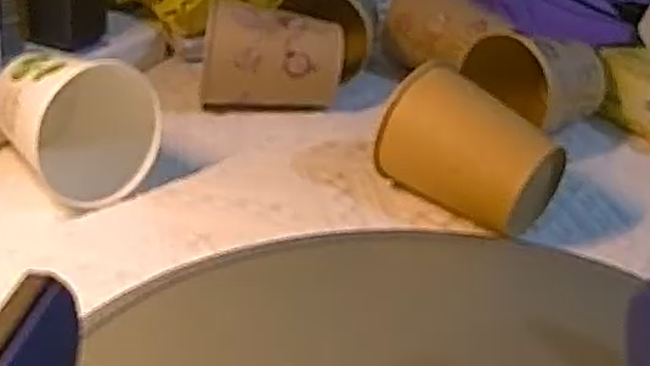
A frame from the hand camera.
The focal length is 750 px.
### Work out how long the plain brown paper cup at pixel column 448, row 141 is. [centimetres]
About 9.2 centimetres.

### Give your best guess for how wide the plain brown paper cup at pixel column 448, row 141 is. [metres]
About 0.057 metres.

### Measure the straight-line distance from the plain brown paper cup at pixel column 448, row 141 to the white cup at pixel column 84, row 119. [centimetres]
About 17.6 centimetres.

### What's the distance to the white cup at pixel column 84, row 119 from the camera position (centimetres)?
About 34.6 centimetres.

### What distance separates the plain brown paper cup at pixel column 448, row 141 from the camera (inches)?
About 13.9 inches.

